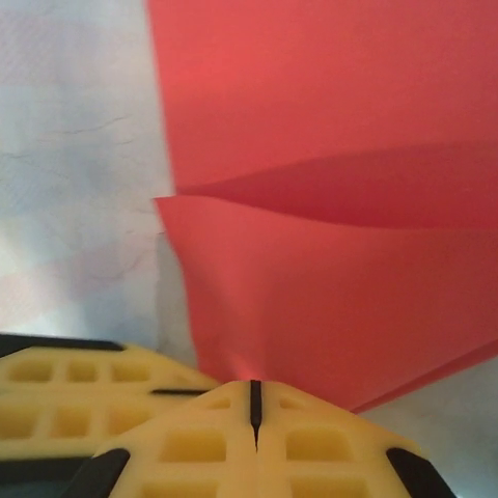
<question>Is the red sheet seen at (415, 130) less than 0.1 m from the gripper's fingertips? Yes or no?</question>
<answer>yes</answer>
